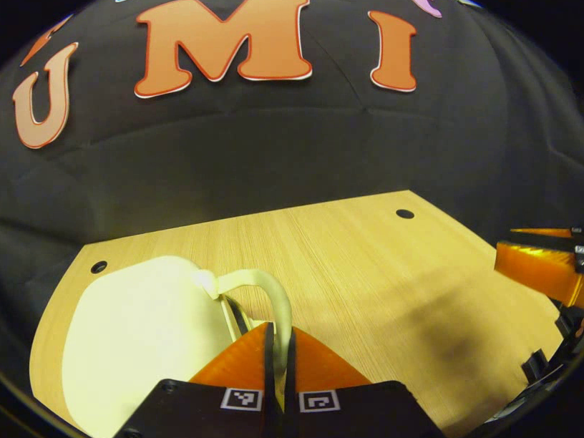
Prompt: Give me the range from the camera to the wooden table at column 381, row 276. I need it in millimeters. Leave out the unit.
Response: 433

Prompt: Give me the range from the camera to the spot at column 237, row 192. I need it in millimeters. Leave out the unit.
Response: 583

Prompt: Give me the range from the camera to the spot at column 450, row 362. I need it in millimeters. Leave out the unit.
Response: 228

Prompt: Give me the range from the camera to the spot at column 320, row 315. I need it in millimeters. Leave out the unit.
Response: 361

